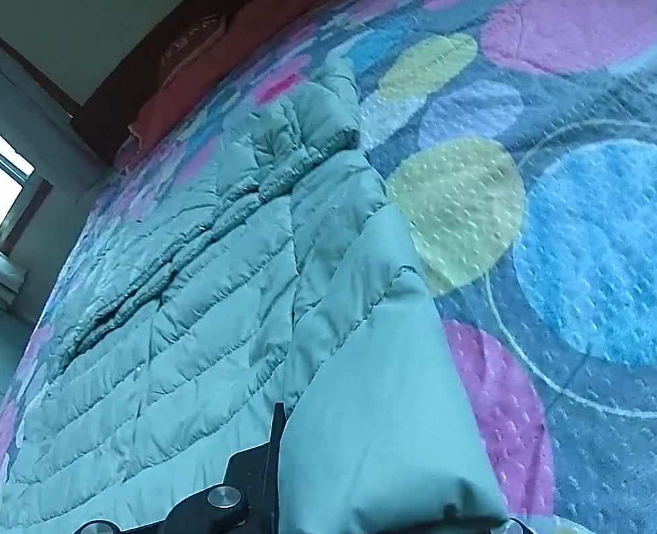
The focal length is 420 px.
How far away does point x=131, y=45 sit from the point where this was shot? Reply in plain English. Around 161.0 centimeters.
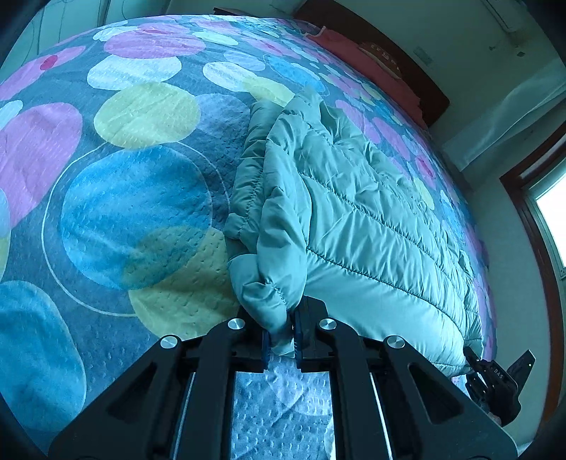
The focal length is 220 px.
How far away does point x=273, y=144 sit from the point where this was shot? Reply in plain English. Around 14.6 centimeters.
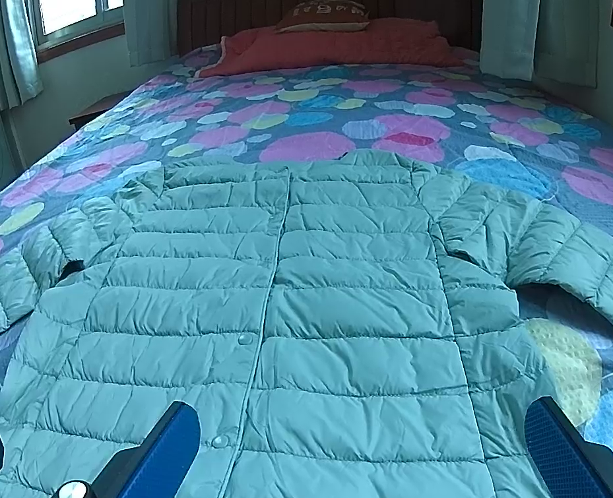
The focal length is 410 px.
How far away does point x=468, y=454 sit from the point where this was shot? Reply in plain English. Around 21.2 centimeters.
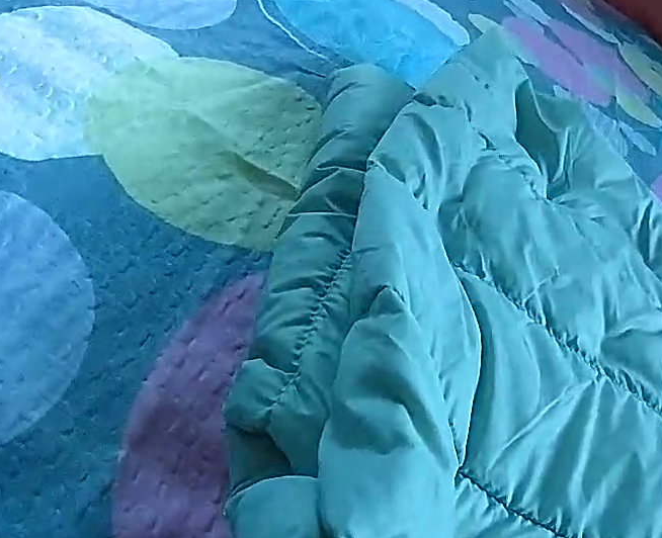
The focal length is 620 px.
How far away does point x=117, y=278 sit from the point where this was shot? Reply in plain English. Around 15.4 centimeters.
